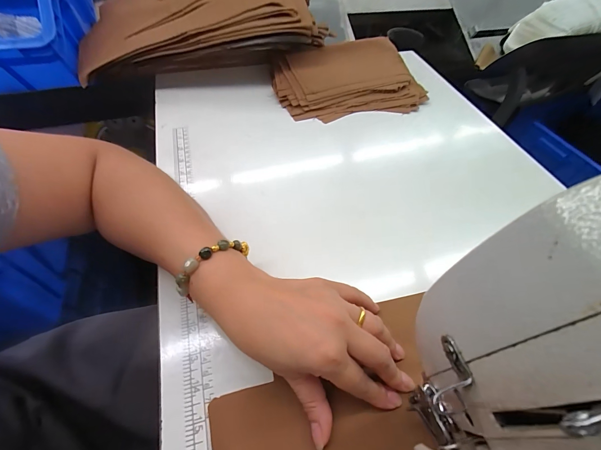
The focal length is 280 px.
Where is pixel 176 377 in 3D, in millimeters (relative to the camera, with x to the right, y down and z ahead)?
(-104, 128, 238)

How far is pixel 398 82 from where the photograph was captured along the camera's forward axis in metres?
0.493

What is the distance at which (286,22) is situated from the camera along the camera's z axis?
0.447m

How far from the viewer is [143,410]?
0.276 meters

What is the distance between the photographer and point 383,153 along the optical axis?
505mm

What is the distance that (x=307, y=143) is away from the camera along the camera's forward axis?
0.467m

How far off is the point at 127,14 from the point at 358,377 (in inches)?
26.05

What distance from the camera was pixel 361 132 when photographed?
1.584 feet

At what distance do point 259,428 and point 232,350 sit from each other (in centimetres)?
6.5

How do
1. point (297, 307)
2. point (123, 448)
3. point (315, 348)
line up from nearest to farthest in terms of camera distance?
point (315, 348) < point (297, 307) < point (123, 448)

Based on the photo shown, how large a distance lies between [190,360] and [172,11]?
550 mm

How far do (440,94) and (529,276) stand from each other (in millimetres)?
534

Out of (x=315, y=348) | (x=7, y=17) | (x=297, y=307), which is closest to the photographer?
(x=315, y=348)

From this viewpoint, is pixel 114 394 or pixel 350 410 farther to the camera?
pixel 114 394

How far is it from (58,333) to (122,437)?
17.9 cm

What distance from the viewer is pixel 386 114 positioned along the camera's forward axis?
18.94 inches

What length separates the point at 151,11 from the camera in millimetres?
483

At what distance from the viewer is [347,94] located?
0.476m

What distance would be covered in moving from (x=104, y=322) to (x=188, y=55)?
433 mm

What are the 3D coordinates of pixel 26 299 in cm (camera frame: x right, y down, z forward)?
(-50.3, 13.7, 51.9)

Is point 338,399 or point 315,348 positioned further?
point 338,399

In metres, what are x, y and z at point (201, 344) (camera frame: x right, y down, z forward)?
(-0.089, 0.108, 0.255)

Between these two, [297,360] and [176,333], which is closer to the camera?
[297,360]
